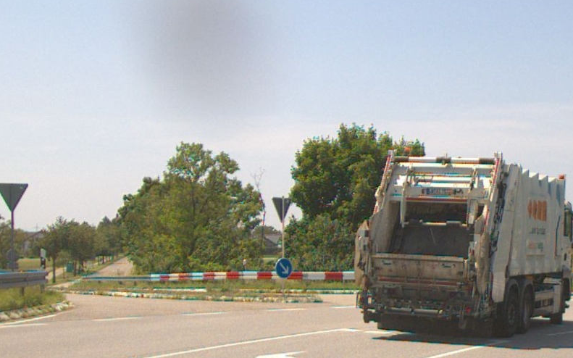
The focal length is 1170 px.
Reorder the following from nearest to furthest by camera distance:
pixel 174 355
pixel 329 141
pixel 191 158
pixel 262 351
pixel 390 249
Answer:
pixel 174 355, pixel 262 351, pixel 390 249, pixel 329 141, pixel 191 158

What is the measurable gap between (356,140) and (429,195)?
44760 mm

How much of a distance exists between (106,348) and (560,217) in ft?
43.9

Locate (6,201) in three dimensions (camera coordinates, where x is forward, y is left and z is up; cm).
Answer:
(3265, 751, -60)

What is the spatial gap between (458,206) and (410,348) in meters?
4.61

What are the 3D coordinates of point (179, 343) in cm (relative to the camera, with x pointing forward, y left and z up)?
(1970, 178, -263)

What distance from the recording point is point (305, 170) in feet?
218

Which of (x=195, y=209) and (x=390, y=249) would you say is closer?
(x=390, y=249)

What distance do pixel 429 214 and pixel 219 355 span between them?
7500 mm

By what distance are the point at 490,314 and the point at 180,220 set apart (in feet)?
181

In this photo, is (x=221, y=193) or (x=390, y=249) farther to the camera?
(x=221, y=193)

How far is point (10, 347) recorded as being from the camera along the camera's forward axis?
18.4 m

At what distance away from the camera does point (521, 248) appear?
80.9 feet

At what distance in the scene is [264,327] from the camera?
78.2 ft

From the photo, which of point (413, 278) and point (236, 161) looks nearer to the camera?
point (413, 278)

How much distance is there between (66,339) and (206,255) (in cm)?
5065

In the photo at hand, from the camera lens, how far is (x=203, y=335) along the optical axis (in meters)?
21.4

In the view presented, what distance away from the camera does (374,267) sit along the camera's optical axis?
74.1ft

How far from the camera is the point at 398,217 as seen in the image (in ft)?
76.8

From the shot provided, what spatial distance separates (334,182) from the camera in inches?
2795

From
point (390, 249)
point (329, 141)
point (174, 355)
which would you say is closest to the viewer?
point (174, 355)

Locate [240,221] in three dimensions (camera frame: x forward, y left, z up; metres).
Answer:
(68.39, 2.66, -2.34)

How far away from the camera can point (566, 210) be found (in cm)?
2916
